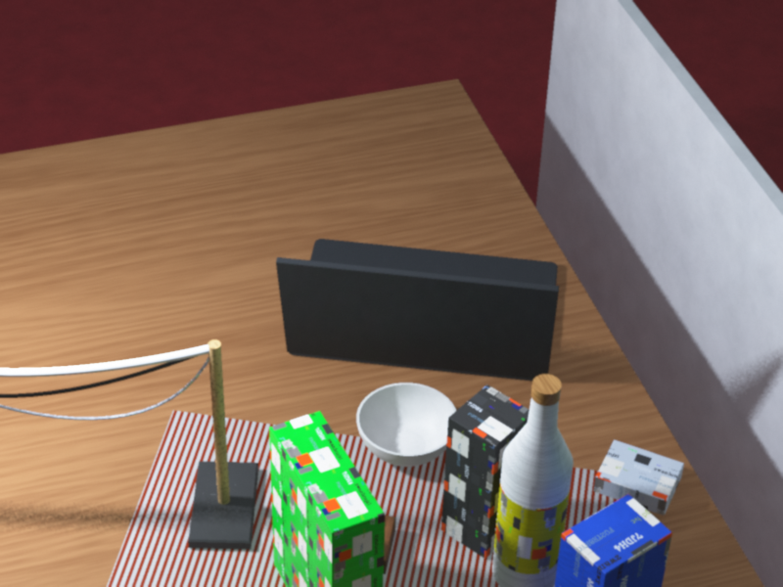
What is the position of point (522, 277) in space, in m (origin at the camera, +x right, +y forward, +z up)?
(0.178, 2.358, 0.022)

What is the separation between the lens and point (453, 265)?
7.785ft

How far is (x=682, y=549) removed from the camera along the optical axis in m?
2.019

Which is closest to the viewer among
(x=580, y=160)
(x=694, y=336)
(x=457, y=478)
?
(x=457, y=478)

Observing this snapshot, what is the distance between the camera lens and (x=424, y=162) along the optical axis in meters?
2.565

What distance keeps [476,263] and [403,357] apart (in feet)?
0.744

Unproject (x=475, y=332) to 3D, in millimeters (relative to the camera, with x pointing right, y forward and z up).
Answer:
(104, 2141, -48)

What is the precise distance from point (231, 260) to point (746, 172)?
70.8 cm

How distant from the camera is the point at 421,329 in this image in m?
2.152

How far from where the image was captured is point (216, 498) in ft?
6.688

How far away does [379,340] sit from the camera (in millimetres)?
2189

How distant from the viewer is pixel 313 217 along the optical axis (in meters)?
2.463

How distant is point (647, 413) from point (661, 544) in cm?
39.7

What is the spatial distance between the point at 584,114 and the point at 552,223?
0.932ft

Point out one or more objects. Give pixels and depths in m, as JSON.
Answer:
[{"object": "box", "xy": [322, 510], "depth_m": 1.748}, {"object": "bottle", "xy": [533, 495], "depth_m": 1.845}]

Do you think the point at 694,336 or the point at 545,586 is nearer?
the point at 545,586

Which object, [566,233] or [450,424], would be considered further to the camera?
[566,233]

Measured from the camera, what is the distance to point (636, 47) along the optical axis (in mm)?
2444
